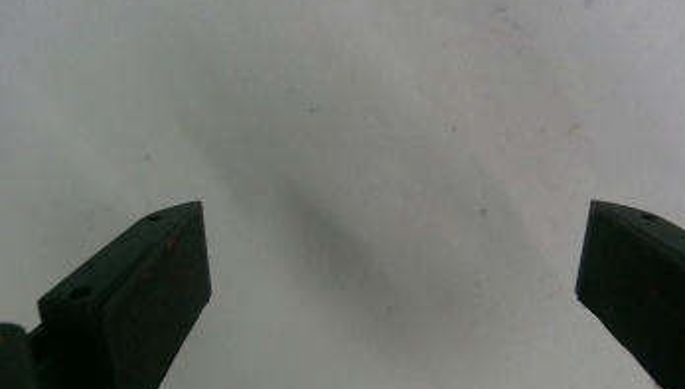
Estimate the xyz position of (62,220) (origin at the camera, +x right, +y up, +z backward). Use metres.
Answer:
(-0.083, -0.008, -0.129)

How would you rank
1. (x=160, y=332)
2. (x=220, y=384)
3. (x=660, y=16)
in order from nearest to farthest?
1. (x=160, y=332)
2. (x=660, y=16)
3. (x=220, y=384)

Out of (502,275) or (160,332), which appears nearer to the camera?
(160,332)

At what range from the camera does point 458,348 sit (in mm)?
137

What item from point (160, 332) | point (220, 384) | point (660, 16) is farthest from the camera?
point (220, 384)

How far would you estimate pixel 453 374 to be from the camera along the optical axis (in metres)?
0.139

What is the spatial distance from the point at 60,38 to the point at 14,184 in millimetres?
45

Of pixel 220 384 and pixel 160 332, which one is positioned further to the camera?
pixel 220 384

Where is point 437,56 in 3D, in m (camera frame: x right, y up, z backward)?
(0.026, 0.038, -0.119)

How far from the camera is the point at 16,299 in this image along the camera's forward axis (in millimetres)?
134

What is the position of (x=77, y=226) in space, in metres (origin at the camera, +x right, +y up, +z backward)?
(-0.079, -0.009, -0.129)

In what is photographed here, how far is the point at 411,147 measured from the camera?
124mm

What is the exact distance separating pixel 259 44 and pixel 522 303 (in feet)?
0.363

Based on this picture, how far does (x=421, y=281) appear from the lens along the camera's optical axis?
13.2 cm

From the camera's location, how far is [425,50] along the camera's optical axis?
11.8 cm

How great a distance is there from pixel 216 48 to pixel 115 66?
28 mm

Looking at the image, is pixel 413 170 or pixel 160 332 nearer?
pixel 160 332

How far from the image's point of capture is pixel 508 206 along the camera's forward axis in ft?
0.418

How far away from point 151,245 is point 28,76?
83 millimetres

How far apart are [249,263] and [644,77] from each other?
127 mm

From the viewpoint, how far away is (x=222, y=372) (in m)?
0.139

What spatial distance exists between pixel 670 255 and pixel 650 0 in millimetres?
84

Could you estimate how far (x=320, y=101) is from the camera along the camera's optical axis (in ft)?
0.398
